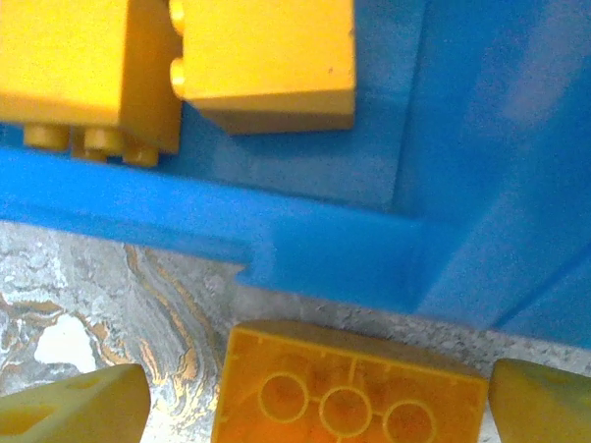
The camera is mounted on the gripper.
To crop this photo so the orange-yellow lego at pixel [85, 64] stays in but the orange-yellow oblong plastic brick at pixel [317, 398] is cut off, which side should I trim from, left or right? right
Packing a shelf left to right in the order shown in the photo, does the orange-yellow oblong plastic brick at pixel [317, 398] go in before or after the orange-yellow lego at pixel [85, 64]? after
